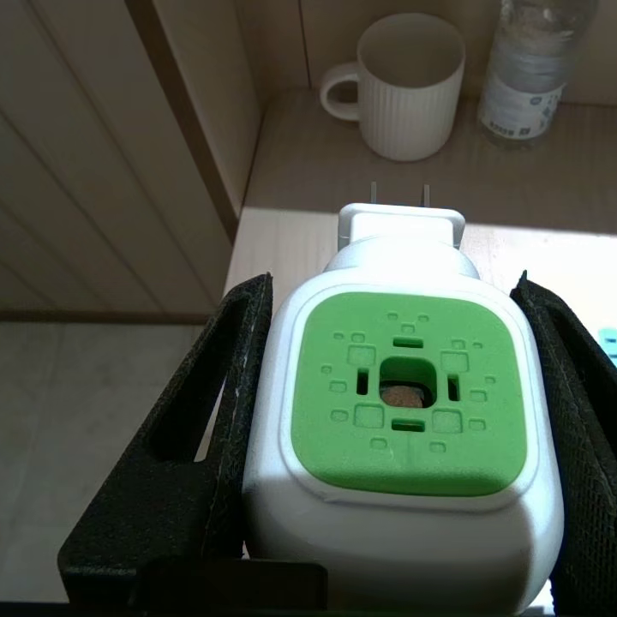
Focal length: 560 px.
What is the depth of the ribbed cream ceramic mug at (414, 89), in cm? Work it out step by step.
Physical size ~ 11.3 cm
Edge pixels: (358, 42), (453, 122)
Size in the image = sqrt((453 - 358)**2 + (122 - 42)**2) = 124 px
Depth = focal length * physical size / size in the image = 560 * 11.3 / 124 = 51.0 cm
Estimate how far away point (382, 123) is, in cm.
51.5
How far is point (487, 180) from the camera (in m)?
0.539
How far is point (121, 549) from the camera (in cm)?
6.2
